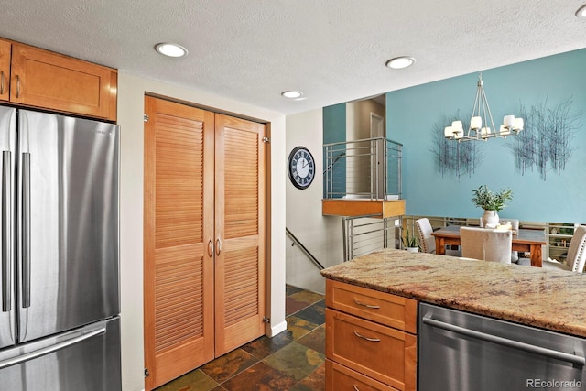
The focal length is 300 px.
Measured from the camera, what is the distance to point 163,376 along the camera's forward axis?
221 cm

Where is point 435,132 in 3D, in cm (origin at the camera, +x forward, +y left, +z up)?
(580, -278, 123)

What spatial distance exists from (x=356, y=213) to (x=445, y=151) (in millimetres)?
2447

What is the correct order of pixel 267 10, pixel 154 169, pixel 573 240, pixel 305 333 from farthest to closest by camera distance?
pixel 573 240 → pixel 305 333 → pixel 154 169 → pixel 267 10

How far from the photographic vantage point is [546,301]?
1.24 metres

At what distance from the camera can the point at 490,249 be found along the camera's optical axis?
11.1ft

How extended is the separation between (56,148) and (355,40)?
1.71 metres

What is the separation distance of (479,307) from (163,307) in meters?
2.03

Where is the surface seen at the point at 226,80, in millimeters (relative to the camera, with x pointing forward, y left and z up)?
(2117, 472, 821)

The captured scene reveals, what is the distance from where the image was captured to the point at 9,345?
4.89 ft

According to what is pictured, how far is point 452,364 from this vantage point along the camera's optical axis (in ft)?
4.14

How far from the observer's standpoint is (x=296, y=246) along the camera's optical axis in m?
4.90

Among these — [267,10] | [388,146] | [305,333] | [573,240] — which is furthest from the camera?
[388,146]

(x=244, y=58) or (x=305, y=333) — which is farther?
(x=305, y=333)

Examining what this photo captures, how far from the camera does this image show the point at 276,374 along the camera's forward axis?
2.38 meters

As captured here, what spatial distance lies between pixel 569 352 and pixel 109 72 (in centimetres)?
264

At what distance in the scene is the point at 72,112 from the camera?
1722 millimetres

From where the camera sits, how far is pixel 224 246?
8.50 ft

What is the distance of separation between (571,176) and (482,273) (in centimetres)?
449

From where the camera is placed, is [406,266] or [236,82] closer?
[406,266]

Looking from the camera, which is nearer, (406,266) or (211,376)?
(406,266)

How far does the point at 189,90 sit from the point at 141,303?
1595mm

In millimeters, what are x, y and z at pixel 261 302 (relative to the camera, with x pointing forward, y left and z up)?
(2941, 312, -1059)
